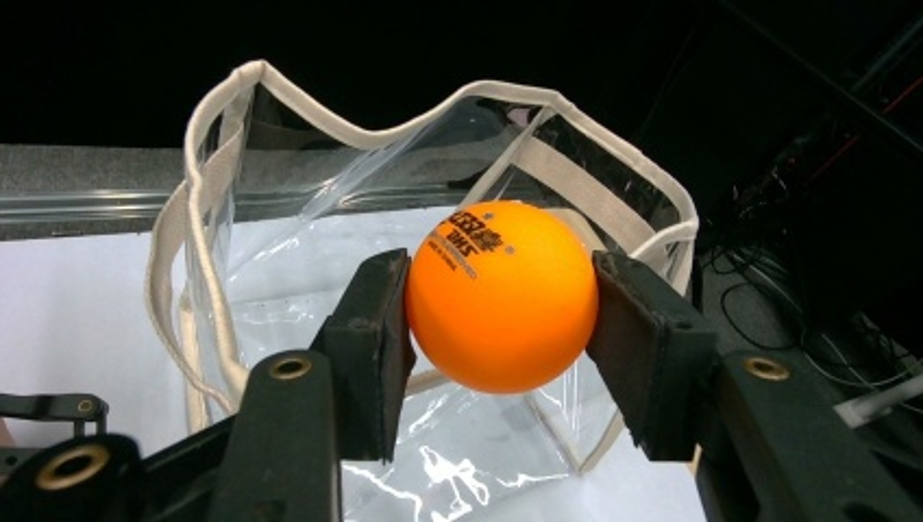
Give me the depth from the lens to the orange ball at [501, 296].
That's 6.9 cm.
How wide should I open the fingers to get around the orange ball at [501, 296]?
Probably around 3.1 cm.
